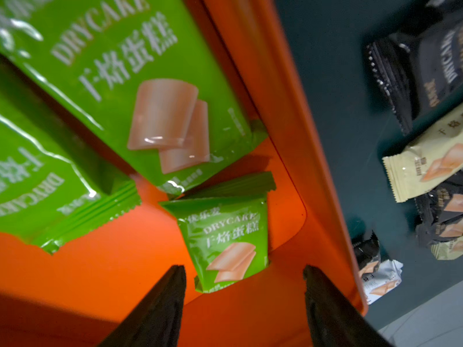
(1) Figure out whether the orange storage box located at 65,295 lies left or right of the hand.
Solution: left
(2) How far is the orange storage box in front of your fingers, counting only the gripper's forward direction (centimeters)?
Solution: 0.7 centimetres
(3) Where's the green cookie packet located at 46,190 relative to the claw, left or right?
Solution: left
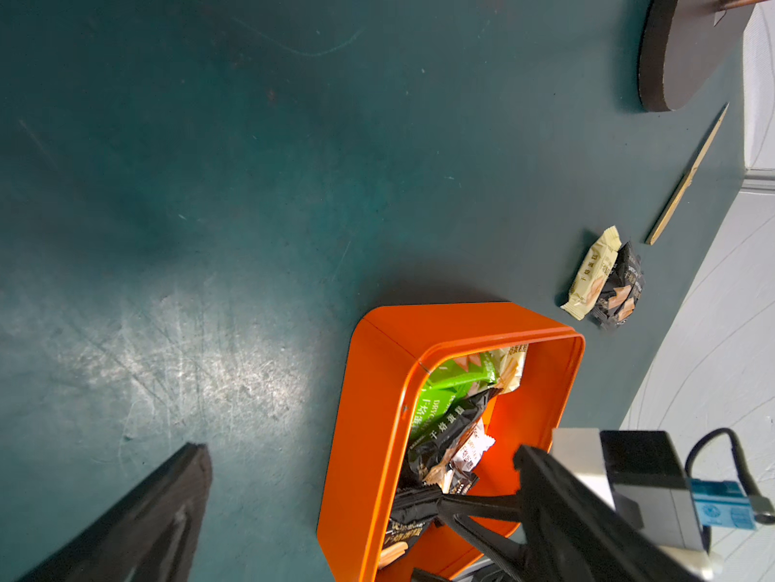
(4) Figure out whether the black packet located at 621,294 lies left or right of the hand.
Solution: right
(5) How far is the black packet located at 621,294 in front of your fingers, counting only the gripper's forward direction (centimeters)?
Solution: 25.2 centimetres
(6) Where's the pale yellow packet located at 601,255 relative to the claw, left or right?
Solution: right
